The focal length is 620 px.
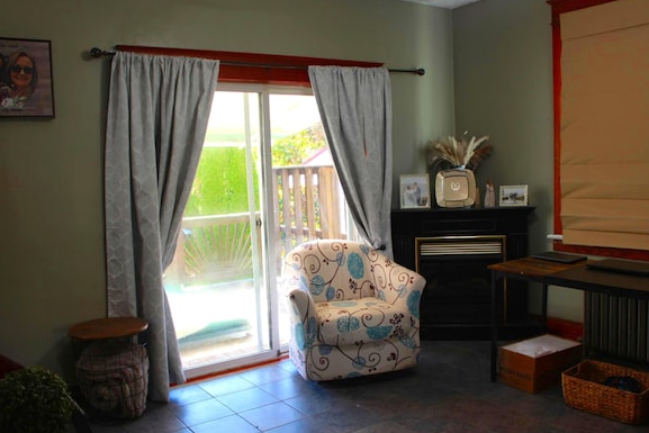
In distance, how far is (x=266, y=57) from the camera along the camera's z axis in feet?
13.3

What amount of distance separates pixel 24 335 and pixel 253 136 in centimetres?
185

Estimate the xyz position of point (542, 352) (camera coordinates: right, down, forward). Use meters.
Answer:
(1.25, 0.78, 3.56)

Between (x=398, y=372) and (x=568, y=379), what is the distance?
1028mm

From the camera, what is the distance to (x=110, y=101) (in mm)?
3454

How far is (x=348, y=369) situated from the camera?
3.66 m

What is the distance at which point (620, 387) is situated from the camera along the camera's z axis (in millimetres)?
3163

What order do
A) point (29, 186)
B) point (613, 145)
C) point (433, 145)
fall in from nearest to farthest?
point (29, 186), point (613, 145), point (433, 145)

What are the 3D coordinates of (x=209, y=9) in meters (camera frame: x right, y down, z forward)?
(-0.71, -1.28, 3.83)

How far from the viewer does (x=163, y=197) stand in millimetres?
3639

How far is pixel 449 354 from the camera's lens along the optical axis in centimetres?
419

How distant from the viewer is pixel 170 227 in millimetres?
3674

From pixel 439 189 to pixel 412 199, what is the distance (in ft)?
0.70

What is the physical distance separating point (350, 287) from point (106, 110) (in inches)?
74.8

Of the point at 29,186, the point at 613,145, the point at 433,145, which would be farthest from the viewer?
the point at 433,145

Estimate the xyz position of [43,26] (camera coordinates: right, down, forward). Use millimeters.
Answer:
(-1515, -1024, 3308)

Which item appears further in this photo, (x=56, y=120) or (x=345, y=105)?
(x=345, y=105)

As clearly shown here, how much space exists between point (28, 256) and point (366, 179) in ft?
7.41

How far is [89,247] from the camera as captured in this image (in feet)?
11.4

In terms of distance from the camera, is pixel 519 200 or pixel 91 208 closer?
pixel 91 208

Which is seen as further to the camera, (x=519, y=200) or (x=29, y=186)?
(x=519, y=200)

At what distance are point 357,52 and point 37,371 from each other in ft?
10.5

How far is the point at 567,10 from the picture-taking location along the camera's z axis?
4.18 m
